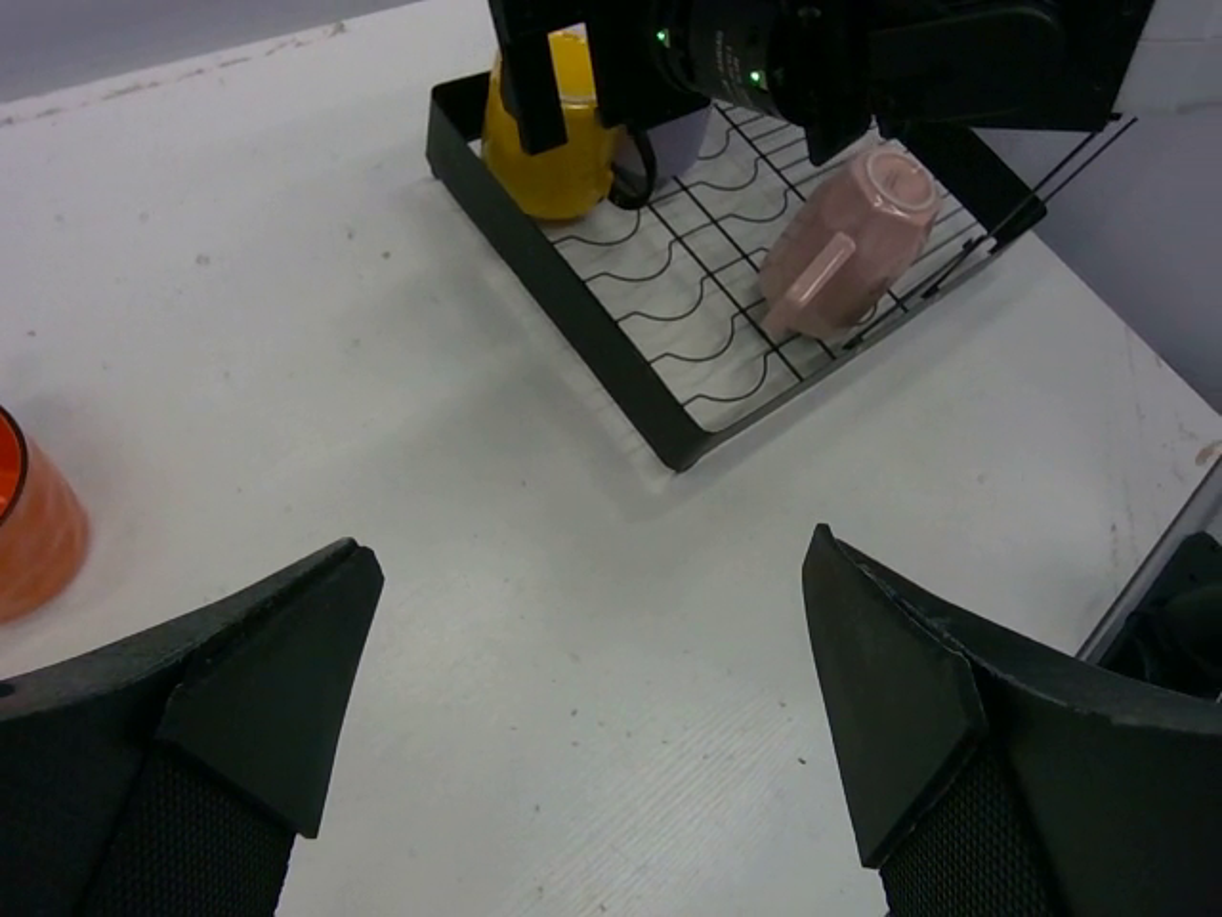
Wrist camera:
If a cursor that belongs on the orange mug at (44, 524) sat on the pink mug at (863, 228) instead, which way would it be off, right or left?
Right.
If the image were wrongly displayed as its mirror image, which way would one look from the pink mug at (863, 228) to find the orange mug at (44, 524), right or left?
Right.
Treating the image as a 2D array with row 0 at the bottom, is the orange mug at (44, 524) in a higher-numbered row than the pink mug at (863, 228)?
No.
